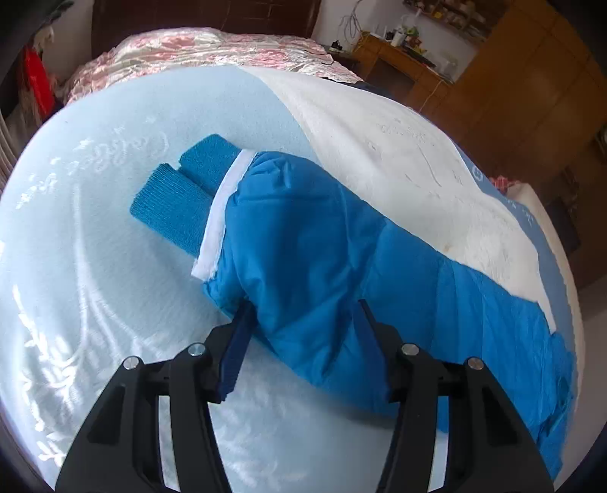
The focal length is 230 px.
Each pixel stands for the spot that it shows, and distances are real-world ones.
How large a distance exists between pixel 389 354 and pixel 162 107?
0.846 feet

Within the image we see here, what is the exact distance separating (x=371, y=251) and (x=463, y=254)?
131mm

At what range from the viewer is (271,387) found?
10.5 centimetres

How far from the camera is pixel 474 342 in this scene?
146mm

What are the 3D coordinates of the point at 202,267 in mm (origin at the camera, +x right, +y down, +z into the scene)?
(-51, 9, 109)

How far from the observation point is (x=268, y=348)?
0.372 feet

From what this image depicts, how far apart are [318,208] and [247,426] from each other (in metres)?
0.122

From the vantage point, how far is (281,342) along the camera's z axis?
108 mm

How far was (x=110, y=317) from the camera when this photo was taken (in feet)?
0.289

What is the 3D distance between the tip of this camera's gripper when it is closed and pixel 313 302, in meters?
0.019

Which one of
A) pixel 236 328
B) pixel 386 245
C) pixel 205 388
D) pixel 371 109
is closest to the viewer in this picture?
pixel 205 388

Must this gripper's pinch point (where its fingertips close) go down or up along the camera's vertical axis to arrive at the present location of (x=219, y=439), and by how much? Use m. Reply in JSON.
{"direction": "down", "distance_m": 0.060}

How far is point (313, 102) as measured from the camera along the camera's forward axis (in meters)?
0.228

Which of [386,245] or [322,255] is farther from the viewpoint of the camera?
[386,245]

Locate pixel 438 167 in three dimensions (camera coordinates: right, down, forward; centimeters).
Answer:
(17.6, -10.7, 25.7)

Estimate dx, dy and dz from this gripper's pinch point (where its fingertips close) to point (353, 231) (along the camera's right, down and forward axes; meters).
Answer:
(0.029, -0.045, 0.002)

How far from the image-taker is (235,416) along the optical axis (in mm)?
92

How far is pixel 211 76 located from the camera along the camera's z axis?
0.207 meters

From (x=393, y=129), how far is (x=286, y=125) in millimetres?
154

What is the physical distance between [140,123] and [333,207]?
7.30 inches

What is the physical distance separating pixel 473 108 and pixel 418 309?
80.47 inches

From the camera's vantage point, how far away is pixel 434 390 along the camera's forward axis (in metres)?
0.054

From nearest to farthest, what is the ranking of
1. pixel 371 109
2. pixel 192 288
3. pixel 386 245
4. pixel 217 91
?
pixel 192 288 → pixel 386 245 → pixel 217 91 → pixel 371 109

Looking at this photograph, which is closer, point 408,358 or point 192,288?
point 408,358

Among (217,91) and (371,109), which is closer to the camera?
(217,91)

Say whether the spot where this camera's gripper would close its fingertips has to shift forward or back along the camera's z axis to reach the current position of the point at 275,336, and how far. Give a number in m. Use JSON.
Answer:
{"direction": "back", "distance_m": 0.022}

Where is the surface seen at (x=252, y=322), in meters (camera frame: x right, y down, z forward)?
(-0.025, 0.035, 0.107)
